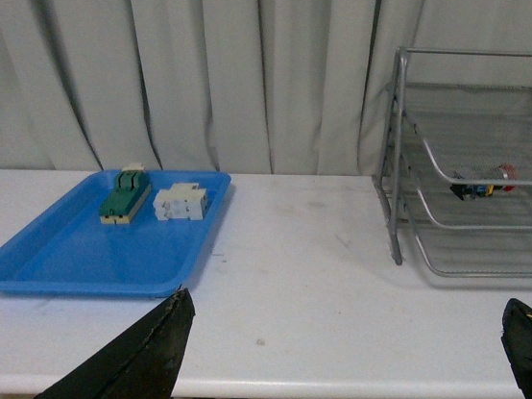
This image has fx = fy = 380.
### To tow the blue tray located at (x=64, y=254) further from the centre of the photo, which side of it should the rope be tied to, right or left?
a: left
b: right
a

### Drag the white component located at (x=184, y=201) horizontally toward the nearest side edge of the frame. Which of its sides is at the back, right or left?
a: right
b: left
a

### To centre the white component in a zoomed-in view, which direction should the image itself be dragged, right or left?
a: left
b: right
b

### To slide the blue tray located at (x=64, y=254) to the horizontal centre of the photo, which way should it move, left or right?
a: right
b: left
a

